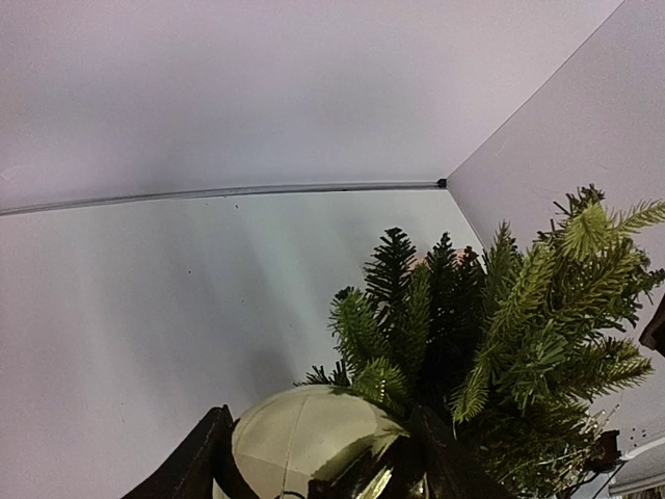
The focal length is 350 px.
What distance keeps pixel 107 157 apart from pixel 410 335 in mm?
424

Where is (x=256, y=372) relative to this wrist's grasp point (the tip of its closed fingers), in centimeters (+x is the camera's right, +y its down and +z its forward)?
(-8.2, 10.7, 32.0)

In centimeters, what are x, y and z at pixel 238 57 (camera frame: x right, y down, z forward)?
(-9.8, -21.5, 36.3)

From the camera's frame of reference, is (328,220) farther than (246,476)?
Yes

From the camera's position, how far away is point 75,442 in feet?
0.863

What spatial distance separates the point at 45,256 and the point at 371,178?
0.636 metres

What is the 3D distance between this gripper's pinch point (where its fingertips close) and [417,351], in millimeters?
84

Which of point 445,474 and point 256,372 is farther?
point 256,372

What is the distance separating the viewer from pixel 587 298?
0.372 ft

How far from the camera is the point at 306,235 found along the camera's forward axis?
578mm

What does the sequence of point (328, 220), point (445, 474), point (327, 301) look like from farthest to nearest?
point (328, 220), point (327, 301), point (445, 474)

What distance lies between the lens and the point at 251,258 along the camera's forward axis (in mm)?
504

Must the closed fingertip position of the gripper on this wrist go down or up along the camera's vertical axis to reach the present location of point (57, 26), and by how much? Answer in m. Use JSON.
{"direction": "up", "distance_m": 0.254}

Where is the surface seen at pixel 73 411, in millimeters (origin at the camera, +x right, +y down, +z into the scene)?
(-263, 176, 280)

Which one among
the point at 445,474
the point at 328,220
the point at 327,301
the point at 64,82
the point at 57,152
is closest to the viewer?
the point at 445,474

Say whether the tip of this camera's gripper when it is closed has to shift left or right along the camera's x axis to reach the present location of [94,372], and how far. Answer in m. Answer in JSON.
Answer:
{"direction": "left", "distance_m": 0.251}

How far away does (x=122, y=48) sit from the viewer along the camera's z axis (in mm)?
281

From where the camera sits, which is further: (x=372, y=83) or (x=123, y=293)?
(x=372, y=83)

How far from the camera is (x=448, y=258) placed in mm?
212

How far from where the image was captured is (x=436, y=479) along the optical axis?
0.219ft

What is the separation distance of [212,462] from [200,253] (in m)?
0.420

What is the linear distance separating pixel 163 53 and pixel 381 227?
1.635ft

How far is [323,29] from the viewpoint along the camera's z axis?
0.375 meters

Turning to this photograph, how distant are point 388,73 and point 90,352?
1.794ft

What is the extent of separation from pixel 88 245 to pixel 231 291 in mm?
201

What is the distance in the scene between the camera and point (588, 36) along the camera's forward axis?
1.837 feet

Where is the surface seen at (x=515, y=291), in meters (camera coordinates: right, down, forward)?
(0.067, 0.017, 0.110)
